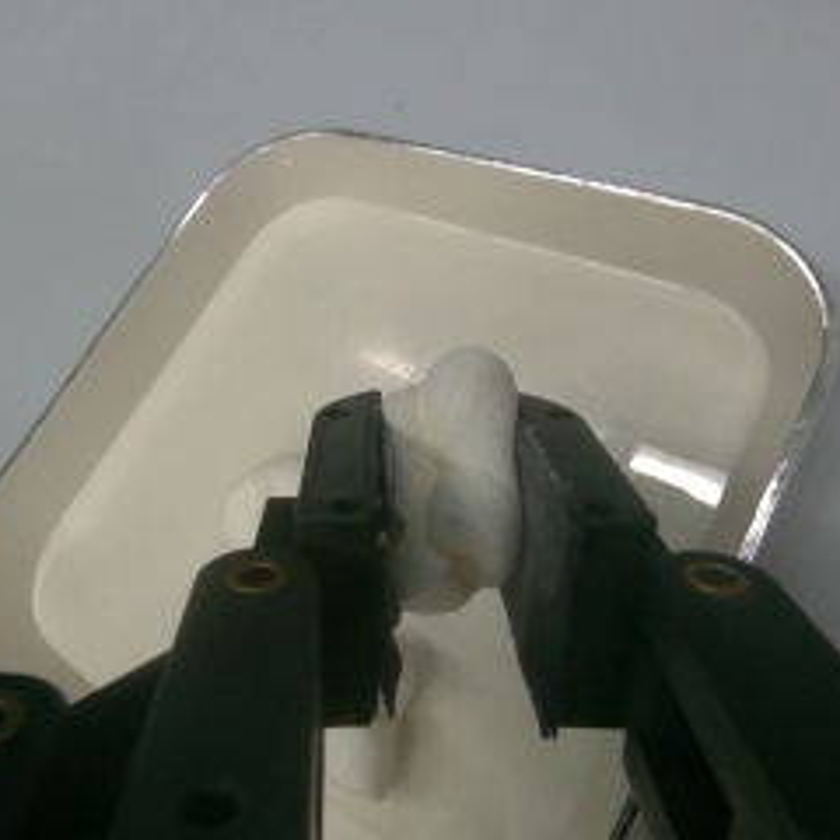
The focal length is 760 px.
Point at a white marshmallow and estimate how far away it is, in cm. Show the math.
Location: (463, 474)
Endpoints: (448, 355), (455, 607)
Size in pixels = √((455 − 448)² + (607 − 355)²) = 252 px
Actual size ≈ 3.3 cm
Depth = focal length × actual size ÷ size in pixels = 760 × 3.3 ÷ 252 = 10.0 cm
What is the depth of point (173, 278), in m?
0.198
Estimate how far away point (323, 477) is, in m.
0.084
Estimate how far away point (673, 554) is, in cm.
7.4
